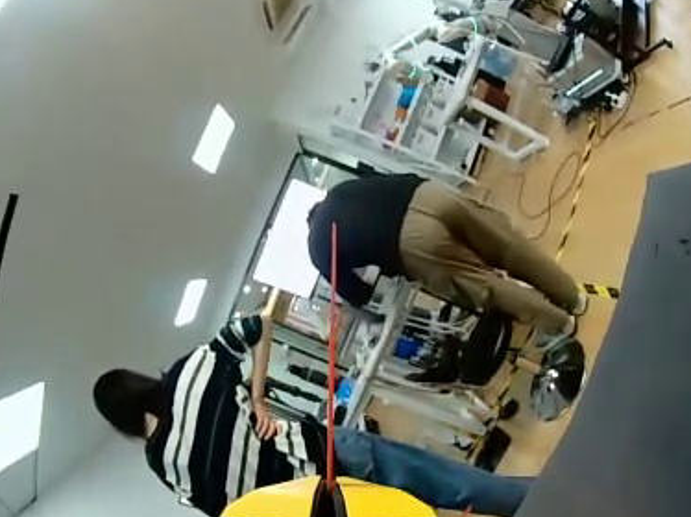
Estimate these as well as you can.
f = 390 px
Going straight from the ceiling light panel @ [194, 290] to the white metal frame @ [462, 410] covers 340 centimeters.
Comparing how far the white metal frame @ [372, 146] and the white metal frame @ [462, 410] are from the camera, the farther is the white metal frame @ [372, 146].
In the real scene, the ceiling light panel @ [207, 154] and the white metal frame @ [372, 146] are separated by 191 centimeters, point to point.
